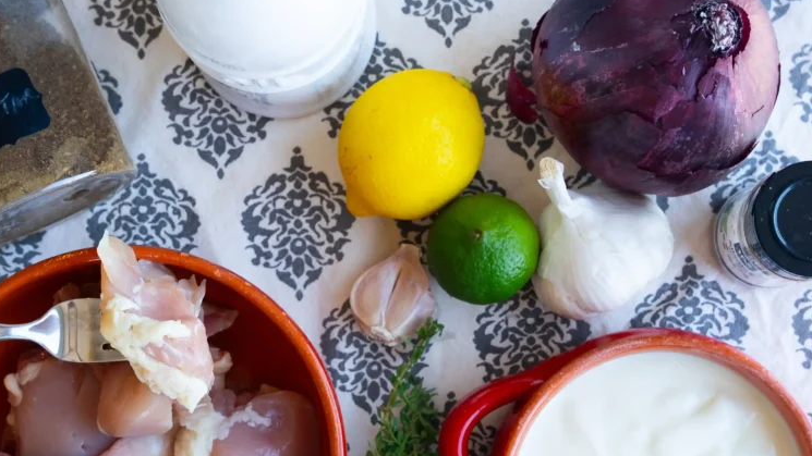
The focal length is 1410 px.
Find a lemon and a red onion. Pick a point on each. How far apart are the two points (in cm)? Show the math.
Lemon: at (410, 144), depth ≈ 61.8 cm
Red onion: at (654, 72), depth ≈ 57.8 cm
Offset in the image plane ≈ 10.3 cm
Depth offset = 61.8 - 57.8 = 4.0 cm
Straight-line distance = sqrt(offset in the image plane^2 + depth offset^2) = sqrt(10.3^2 + 4.0^2) = 11.0 cm
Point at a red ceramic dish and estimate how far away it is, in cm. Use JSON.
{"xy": [560, 377], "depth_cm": 60.7}
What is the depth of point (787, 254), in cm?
61.4
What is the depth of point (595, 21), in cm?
59.1
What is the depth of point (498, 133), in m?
0.675
